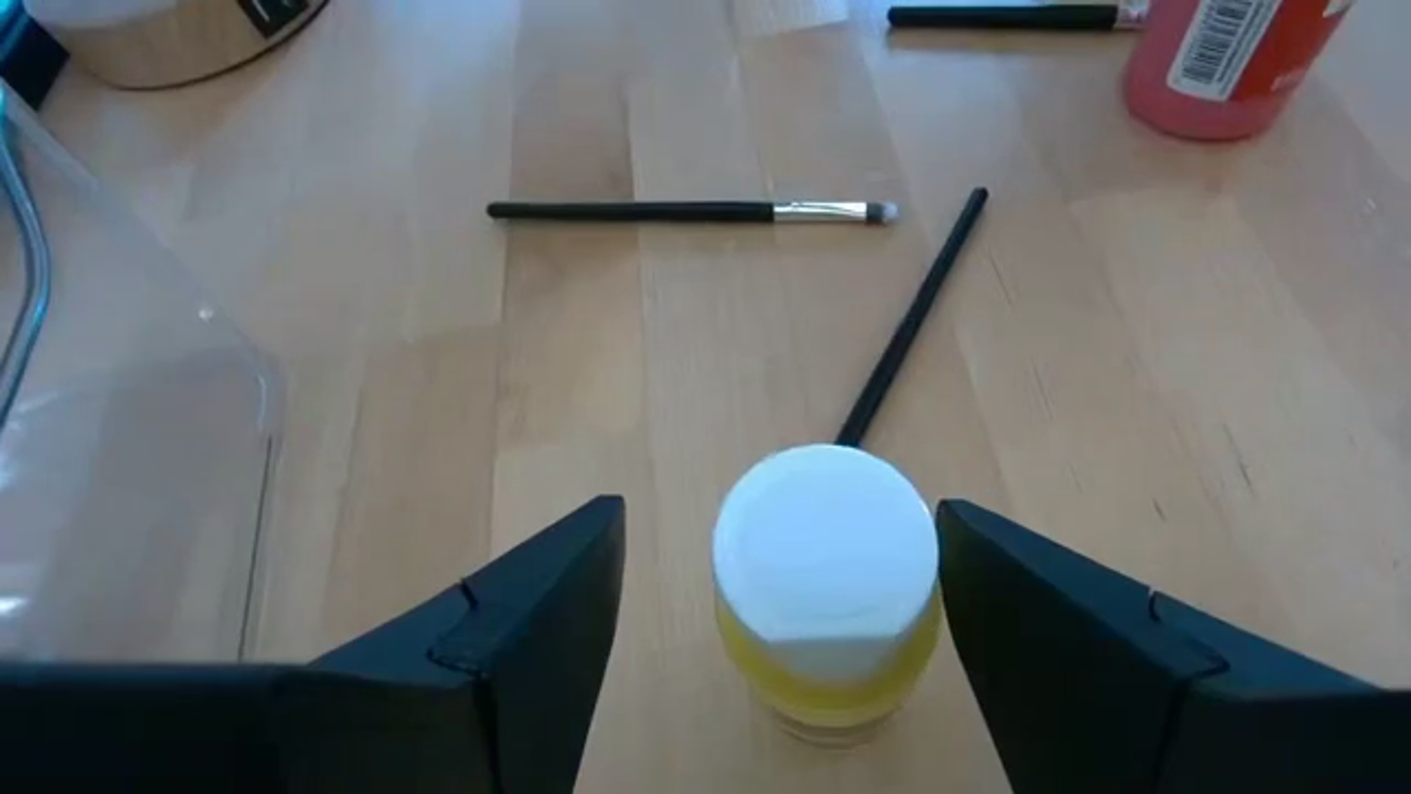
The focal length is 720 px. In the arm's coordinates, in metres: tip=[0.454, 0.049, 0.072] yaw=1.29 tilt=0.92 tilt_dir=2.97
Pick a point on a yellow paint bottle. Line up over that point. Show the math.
Yellow paint bottle: pixel (827, 585)
Going straight down, the gripper lands at: (778, 528)
Error right in the image ≈ 0.007 m
Error up in the image ≈ -0.016 m
Image right, in the arm's axes = (cos(yaw), sin(yaw)) = (cos(1.29), sin(1.29)) = (0.277, 0.961)
Image up, in the arm's axes = (-sin(yaw), cos(yaw)) = (-0.961, 0.277)
Move = error right * image right + error up * image up = 0.007 * (0.277, 0.961) + (-0.016) * (-0.961, 0.277) = (0.017, 0.002) m
Goal = tip + move = (0.454, 0.049) + (0.017, 0.002) = (0.471, 0.051) m
Length of the move = sqrt(0.017^2 + 0.002^2) = 0.017 m
Already lined up (within 0.02 m)? 0.017 < 0.02, so yes
